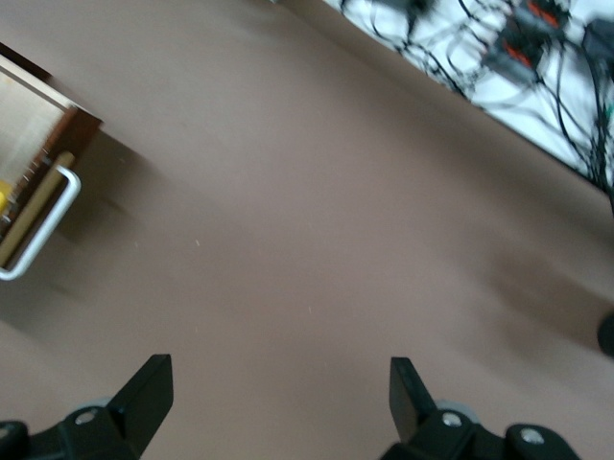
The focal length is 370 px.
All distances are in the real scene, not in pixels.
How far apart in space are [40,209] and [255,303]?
33.8 centimetres

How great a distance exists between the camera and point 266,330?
63.0 cm

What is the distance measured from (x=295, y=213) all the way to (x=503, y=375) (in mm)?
458

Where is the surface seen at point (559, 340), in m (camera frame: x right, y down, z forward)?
(0.439, 0.192, 0.644)

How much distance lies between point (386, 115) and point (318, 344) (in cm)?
41.0

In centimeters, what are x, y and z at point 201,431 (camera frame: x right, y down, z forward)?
(-18.3, 34.1, 62.7)

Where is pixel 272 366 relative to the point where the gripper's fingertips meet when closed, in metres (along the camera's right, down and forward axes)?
(-0.051, 0.170, 0.466)

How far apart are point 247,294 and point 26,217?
0.329 m

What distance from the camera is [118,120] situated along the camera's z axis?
2.047ft

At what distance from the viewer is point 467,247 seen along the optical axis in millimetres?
641

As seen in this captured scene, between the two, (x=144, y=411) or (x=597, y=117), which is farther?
(x=597, y=117)

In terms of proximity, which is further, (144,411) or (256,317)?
(256,317)

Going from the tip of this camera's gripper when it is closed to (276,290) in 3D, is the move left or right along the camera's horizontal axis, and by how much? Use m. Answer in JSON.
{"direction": "left", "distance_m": 0.044}

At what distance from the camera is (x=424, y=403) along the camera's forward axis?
0.377ft

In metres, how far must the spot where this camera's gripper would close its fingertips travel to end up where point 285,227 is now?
0.474

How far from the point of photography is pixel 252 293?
0.630m

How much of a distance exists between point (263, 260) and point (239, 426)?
0.944ft

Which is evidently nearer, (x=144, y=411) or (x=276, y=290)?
(x=144, y=411)

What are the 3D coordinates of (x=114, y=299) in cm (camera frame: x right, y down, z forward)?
(-32.9, 11.5, 62.3)

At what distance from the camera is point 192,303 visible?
62.7cm

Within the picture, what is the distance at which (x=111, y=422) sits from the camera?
0.108 m

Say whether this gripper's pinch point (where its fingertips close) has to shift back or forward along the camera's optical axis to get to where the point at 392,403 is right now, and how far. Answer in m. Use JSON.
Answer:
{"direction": "back", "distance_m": 0.022}

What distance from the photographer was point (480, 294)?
0.641 metres

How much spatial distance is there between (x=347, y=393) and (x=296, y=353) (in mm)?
112

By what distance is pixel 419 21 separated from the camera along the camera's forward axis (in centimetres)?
63.0
